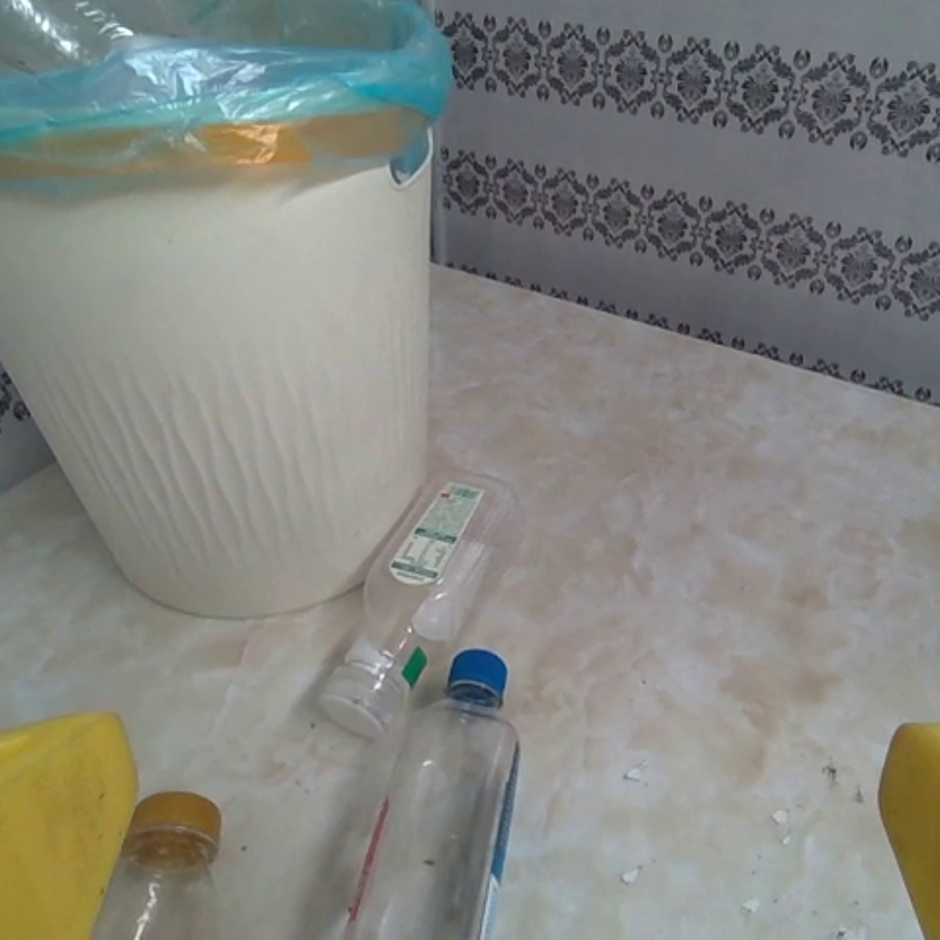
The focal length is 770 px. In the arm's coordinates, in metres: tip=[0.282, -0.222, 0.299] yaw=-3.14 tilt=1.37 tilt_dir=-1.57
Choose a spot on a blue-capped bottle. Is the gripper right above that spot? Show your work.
Blue-capped bottle: pixel (445, 813)
Where the gripper would land: below the picture
Error right in the picture: about -0.029 m
Error up in the picture: about 0.142 m
Picture right, in the arm's axes = (cos(yaw), sin(yaw)) = (cos(-3.14), sin(-3.14)) = (-1.000, -0.002)
Picture up, in the arm's axes = (-sin(yaw), cos(yaw)) = (0.002, -1.000)
Move = error right * picture right + error up * picture up = -0.029 * (-1.000, -0.002) + 0.142 * (0.002, -1.000) = (0.029, -0.142) m
Goal = tip + move = (0.282, -0.222) + (0.029, -0.142) = (0.311, -0.364) m
Distance to move = sqrt(0.029^2 + (-0.142)^2) = 0.145 m
Lined up (within 0.02 m)? 0.145 >= 0.02, so no
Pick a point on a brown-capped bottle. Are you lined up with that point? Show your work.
Brown-capped bottle: pixel (163, 864)
Where the gripper would land: below the picture
Error right in the picture: about -0.152 m
Error up in the picture: about 0.109 m
Picture right, in the arm's axes = (cos(yaw), sin(yaw)) = (cos(-3.14), sin(-3.14)) = (-1.000, -0.002)
Picture up, in the arm's axes = (-sin(yaw), cos(yaw)) = (0.002, -1.000)
Move = error right * picture right + error up * picture up = -0.152 * (-1.000, -0.002) + 0.109 * (0.002, -1.000) = (0.152, -0.109) m
Goal = tip + move = (0.282, -0.222) + (0.152, -0.109) = (0.434, -0.331) m
Distance to move = sqrt(0.152^2 + (-0.109)^2) = 0.187 m
Lined up (within 0.02 m)? 0.187 >= 0.02, so no
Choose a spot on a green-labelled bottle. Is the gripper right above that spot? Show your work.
Green-labelled bottle: pixel (418, 598)
Where the gripper would land: below the picture
Error right in the picture: about -0.049 m
Error up in the picture: about 0.243 m
Picture right, in the arm's axes = (cos(yaw), sin(yaw)) = (cos(-3.14), sin(-3.14)) = (-1.000, -0.002)
Picture up, in the arm's axes = (-sin(yaw), cos(yaw)) = (0.002, -1.000)
Move = error right * picture right + error up * picture up = -0.049 * (-1.000, -0.002) + 0.243 * (0.002, -1.000) = (0.049, -0.243) m
Goal = tip + move = (0.282, -0.222) + (0.049, -0.243) = (0.331, -0.465) m
Distance to move = sqrt(0.049^2 + (-0.243)^2) = 0.248 m
Lined up (within 0.02 m)? 0.248 >= 0.02, so no
